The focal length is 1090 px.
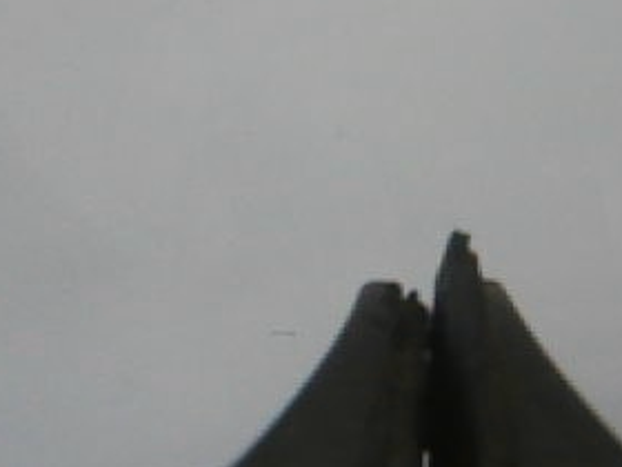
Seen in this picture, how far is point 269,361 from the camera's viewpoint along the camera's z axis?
14.89 inches

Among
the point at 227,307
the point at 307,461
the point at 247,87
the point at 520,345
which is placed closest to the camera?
the point at 307,461

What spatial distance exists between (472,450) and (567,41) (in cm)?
28.0

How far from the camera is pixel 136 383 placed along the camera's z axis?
377 millimetres

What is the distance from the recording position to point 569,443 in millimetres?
85

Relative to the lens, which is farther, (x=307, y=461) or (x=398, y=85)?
(x=398, y=85)

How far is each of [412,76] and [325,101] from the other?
2.9 cm

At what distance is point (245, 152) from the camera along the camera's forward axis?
354 millimetres

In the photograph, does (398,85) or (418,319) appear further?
(398,85)

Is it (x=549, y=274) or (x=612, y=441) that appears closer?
(x=612, y=441)

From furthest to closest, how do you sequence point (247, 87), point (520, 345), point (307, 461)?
point (247, 87) → point (520, 345) → point (307, 461)

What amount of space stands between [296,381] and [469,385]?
0.284 metres

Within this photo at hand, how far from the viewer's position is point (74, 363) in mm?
373

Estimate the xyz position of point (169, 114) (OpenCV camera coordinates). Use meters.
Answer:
(-0.044, -0.038, 0.349)

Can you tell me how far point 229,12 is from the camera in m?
0.340

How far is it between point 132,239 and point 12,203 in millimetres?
38

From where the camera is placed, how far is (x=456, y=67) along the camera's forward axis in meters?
0.350

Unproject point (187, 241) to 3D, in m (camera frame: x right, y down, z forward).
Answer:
(-0.039, 0.002, 0.363)

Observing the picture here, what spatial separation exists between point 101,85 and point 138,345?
87 mm

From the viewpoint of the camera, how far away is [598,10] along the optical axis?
0.347 meters

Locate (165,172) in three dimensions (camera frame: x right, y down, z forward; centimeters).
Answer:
(-4.6, -2.0, 35.5)

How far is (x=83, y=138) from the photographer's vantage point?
350mm

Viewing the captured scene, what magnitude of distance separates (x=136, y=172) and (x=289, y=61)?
0.196 ft
